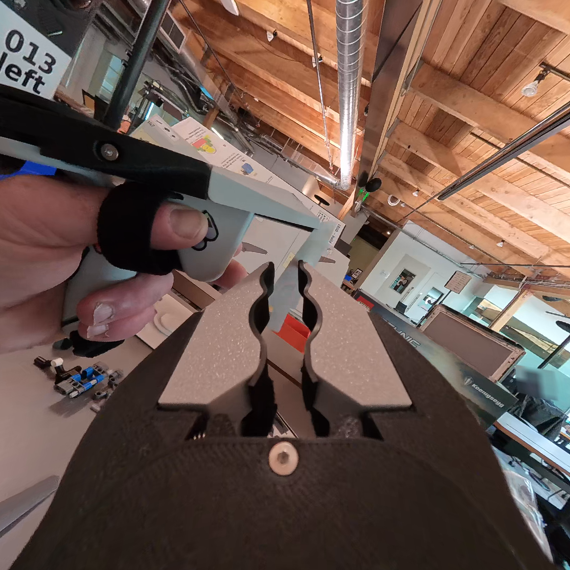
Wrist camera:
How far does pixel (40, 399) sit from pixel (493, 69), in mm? Around 4003 mm.
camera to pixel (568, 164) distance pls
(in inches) Around 106.3 in.
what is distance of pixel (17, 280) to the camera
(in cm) Around 10.7 cm.
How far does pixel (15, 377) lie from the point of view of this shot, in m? Around 0.272 m.
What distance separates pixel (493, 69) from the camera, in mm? Around 2515 mm.
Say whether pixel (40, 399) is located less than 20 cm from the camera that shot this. Nope.
